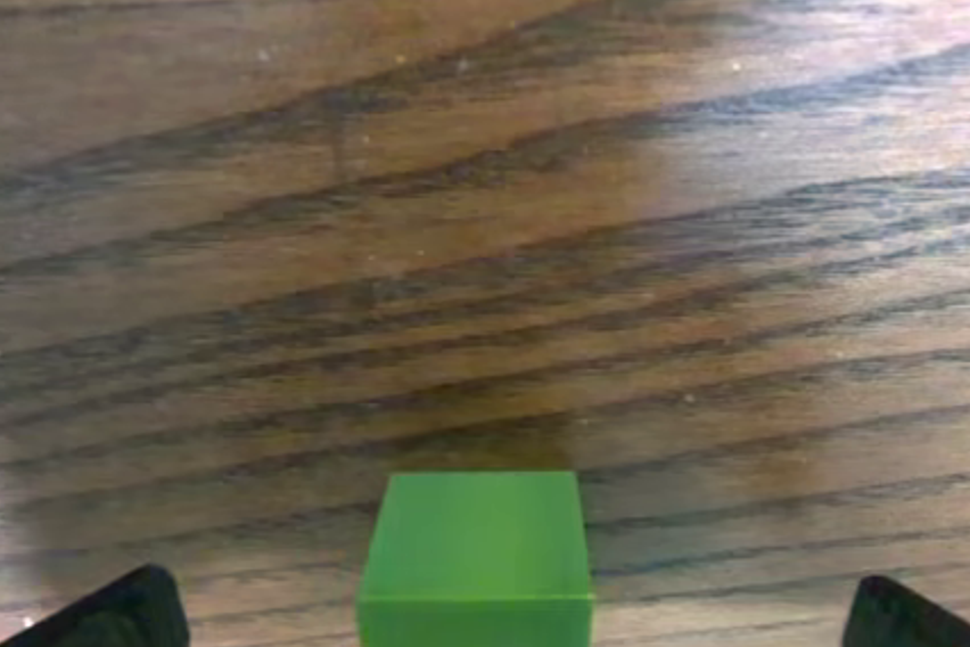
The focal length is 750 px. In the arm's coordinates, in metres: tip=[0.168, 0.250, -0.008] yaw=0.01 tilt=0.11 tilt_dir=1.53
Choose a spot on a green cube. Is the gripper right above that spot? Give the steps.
Green cube: at (477, 600)
Spot straight below the gripper: (513, 612)
Error right in the image ~ -0.004 m
Error up in the image ~ 0.014 m
Image right, in the arm's axes = (cos(yaw), sin(yaw)) = (cos(0.01), sin(0.01)) = (1.000, 0.010)
Image up, in the arm's axes = (-sin(yaw), cos(yaw)) = (-0.010, 1.000)
Move = error right * image right + error up * image up = -0.004 * (1.000, 0.010) + 0.014 * (-0.010, 1.000) = (-0.004, 0.014) m
Target = tip + move = (0.168, 0.250) + (-0.004, 0.014) = (0.164, 0.264) m
Distance to move = sqrt((-0.004)**2 + 0.014**2) = 0.015 m
Lined up (within 0.02 m)? 0.015 < 0.02, so yes
